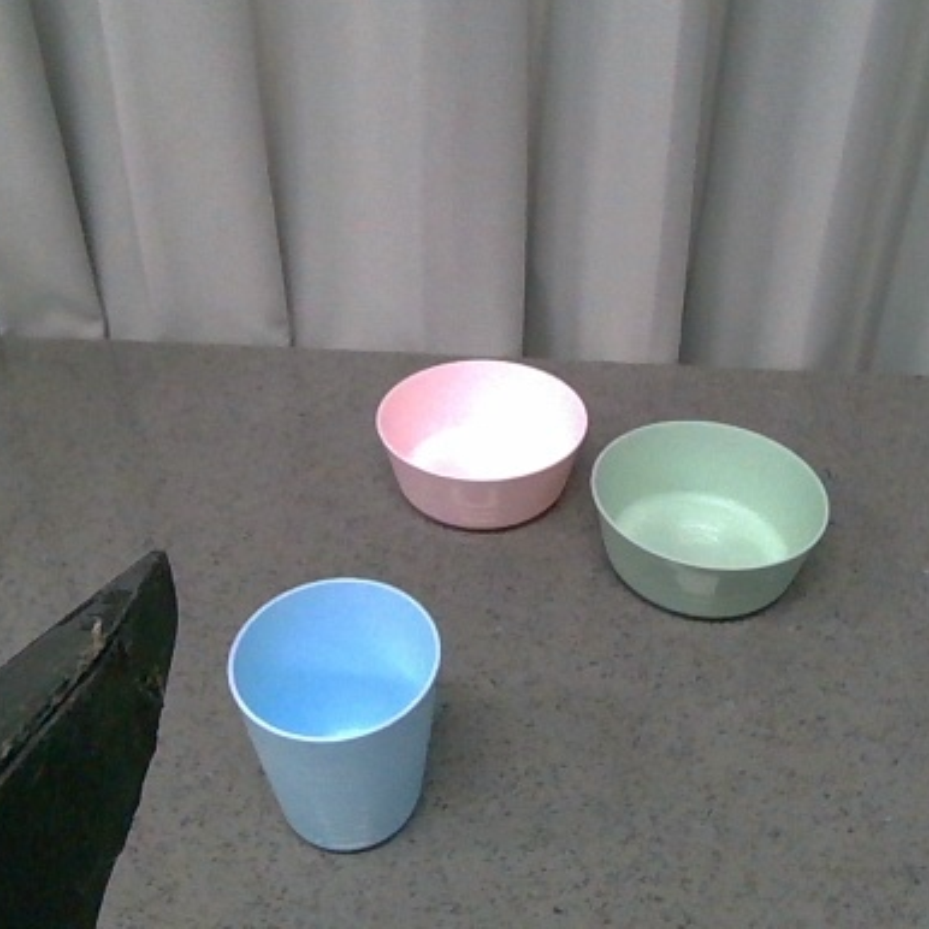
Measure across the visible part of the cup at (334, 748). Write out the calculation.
Physical span ≈ 10.2 cm
Endpoints: (334, 578), (334, 850)
Apparent span = 850 - 578 = 272 px
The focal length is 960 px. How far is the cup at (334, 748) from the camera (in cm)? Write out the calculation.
Distance from the camera = focal length * physical span / apparent span = 960 * 10.2 / 272 = 36.0 cm
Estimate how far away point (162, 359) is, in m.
0.70
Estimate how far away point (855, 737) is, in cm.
41.4
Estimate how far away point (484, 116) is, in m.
0.60
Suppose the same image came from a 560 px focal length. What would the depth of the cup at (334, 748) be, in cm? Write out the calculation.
Distance from the camera = focal length * physical span / apparent span = 560 * 10.2 / 272 = 21.0 cm
